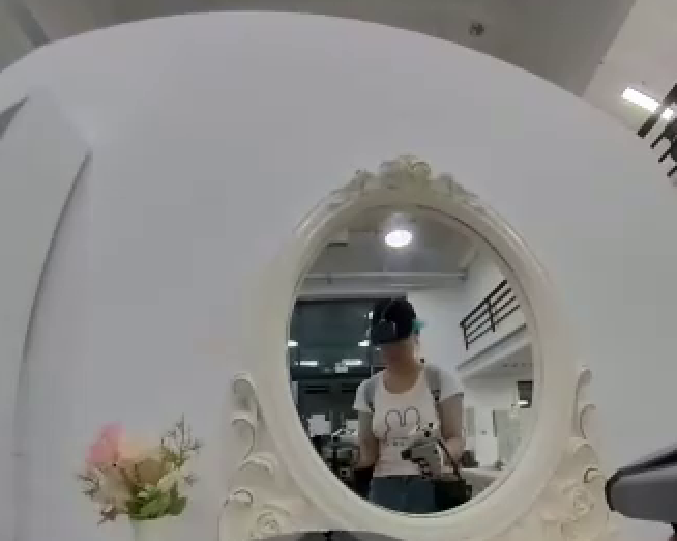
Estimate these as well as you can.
From the camera, how far is the spot at pixel (504, 247) (cm)? Tell me briefly. The spot at pixel (504, 247) sits 59.6cm from the camera.
Next, the distance between the spot at pixel (286, 357) and the spot at pixel (431, 168). Answer in cm. Use a full sentence. The straight-line distance between the spot at pixel (286, 357) and the spot at pixel (431, 168) is 47.0cm.
The spot at pixel (504, 247) and the spot at pixel (522, 461): distance (cm)? Use a full sentence. Going straight from the spot at pixel (504, 247) to the spot at pixel (522, 461) covers 39.8cm.
Which is the more faraway one, the spot at pixel (67, 272) or the spot at pixel (166, 332)? Use a full sentence. Of the spot at pixel (67, 272) and the spot at pixel (166, 332), the one farther from the camera is the spot at pixel (67, 272).
What distance separates the spot at pixel (522, 461) from the camera (cm)? Use a full sentence. The camera is separated from the spot at pixel (522, 461) by 40.3cm.
Camera-to-spot at pixel (431, 168) range (cm)? Use a full sentence. From the lens, the spot at pixel (431, 168) is about 64.7cm away.
